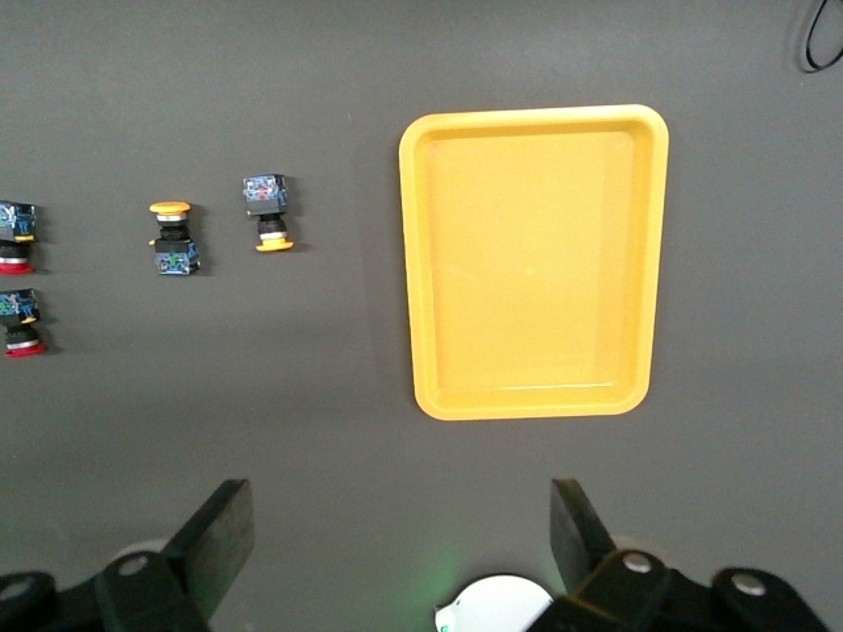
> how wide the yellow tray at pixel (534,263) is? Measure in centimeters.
26.5 cm
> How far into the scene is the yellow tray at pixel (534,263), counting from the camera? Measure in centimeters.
I'd say 56.2 cm.
